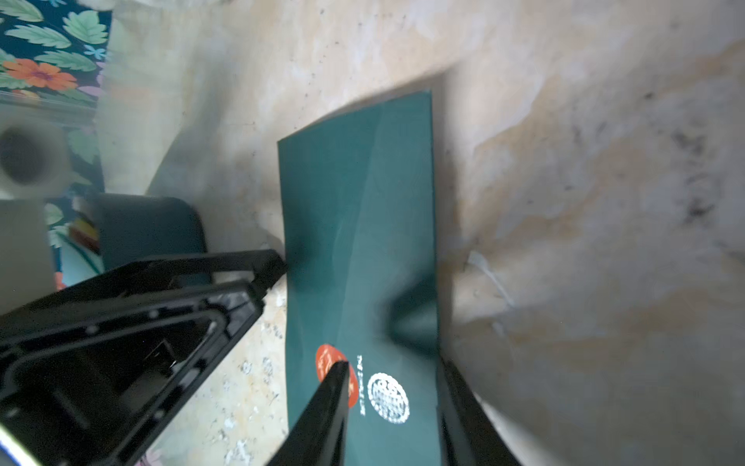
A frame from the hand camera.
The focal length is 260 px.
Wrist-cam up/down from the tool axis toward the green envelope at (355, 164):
up
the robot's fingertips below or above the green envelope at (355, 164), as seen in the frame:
below
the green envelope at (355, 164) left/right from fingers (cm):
1.2 to the left
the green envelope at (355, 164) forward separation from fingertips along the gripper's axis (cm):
4.9
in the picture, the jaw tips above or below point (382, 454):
above
